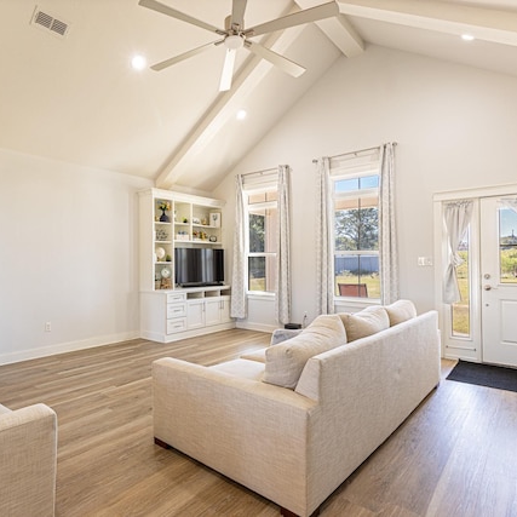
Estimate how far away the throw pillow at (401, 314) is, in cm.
316.0
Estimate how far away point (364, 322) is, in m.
2.561
